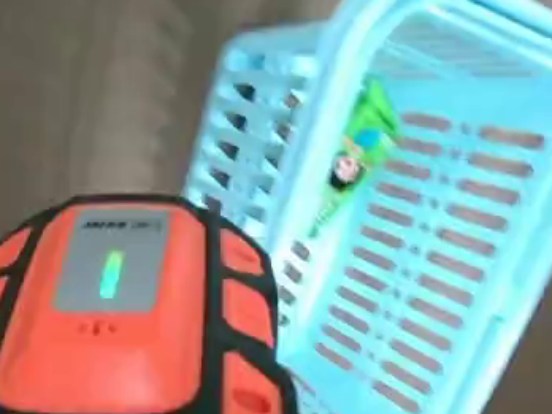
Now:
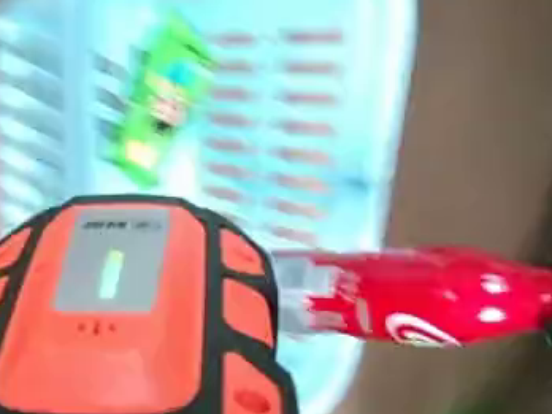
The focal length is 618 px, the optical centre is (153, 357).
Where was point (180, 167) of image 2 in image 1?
[338, 223]
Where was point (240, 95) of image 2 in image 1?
[416, 172]
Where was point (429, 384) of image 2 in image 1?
out of view
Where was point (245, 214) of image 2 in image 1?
[387, 282]
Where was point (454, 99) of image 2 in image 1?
out of view
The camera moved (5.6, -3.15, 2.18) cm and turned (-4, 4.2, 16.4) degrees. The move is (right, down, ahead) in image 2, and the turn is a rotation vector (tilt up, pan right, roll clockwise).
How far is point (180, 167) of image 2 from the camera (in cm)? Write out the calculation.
Match in image 1: (338, 223)
Lens distortion: small
Without the rotation = (338, 223) rotated by (4, -4.2, -16.4) degrees = (242, 139)
Disparity in x = 242 − 180 = 62 px
Pixels from centre = 242 − 153 = 89 px
Depth = (focal length × move right − pixels from centre × move ahead) / disparity = (618 × 5.6 − 89 × 2.18) / 62 = (3460.8 − 194.02) / 62 = 3266.78 / 62 = 52.7 cm
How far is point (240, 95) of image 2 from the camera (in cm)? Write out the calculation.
Match in image 1: (416, 172)
Lens distortion: small
Without the rotation = (416, 172) rotated by (4, -4.2, -16.4) degrees = (303, 68)
Disparity in x = 303 − 240 = 63 px
Pixels from centre = 303 − 153 = 150 px
Depth = (focal length × move right − pixels from centre × move ahead) / disparity = (618 × 5.6 − 150 × 2.18) / 63 = (3460.8 − 327) / 63 = 3133.8 / 63 = 49.7 cm
